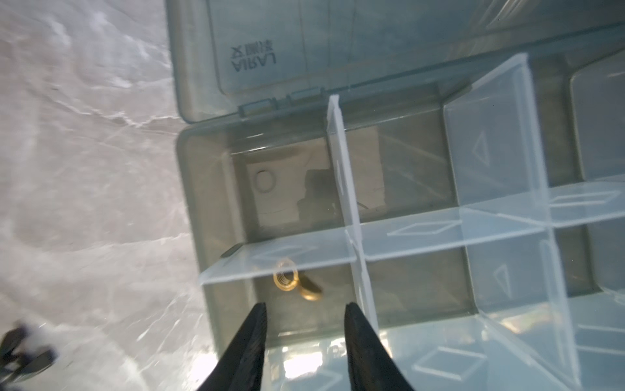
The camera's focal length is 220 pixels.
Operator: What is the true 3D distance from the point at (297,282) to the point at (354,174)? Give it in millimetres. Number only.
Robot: 77
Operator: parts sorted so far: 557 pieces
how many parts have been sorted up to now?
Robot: 557 pieces
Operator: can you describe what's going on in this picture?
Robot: an open, see-through plastic box with dividers sits on a shiny grey marbled surface. one compartment holds a small gold-coloured metal piece with a ring shape, and most of the others look empty. two black gripper fingers reach in from the bottom edge, and a small dark object lies off to the left.
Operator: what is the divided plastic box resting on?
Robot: a grey marbled surface
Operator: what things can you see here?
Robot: a clear divided plastic box with its lid open, a small gold-coloured metal piece, a small dark object and two black gripper fingers on a marbled surface.
